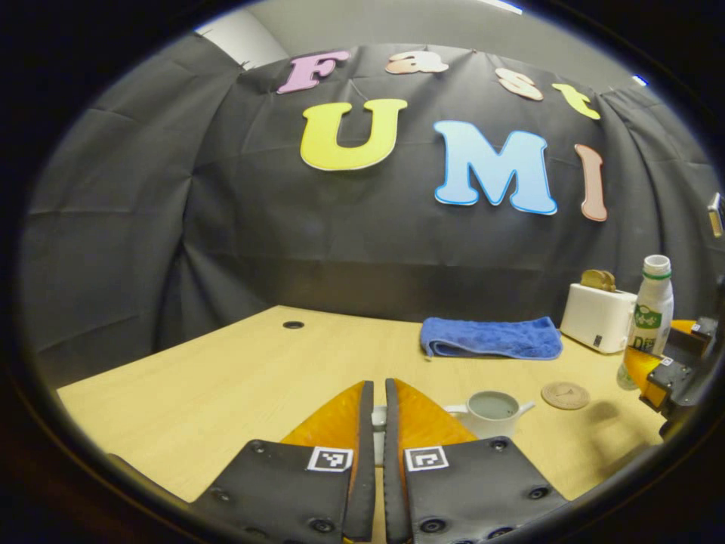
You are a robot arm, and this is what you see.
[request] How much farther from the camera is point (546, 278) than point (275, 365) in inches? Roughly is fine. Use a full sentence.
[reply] The depth of point (546, 278) exceeds that of point (275, 365) by 9 inches.
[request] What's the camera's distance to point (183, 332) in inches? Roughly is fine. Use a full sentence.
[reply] From where the picture was taken, point (183, 332) is about 34 inches away.
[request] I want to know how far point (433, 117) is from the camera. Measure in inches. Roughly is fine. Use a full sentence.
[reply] The photo places point (433, 117) at a depth of 27 inches.
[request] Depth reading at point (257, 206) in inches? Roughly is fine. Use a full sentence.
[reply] Point (257, 206) is at a depth of 31 inches.
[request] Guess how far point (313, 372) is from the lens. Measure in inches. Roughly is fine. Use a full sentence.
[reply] Looking through the camera, point (313, 372) is about 16 inches away.
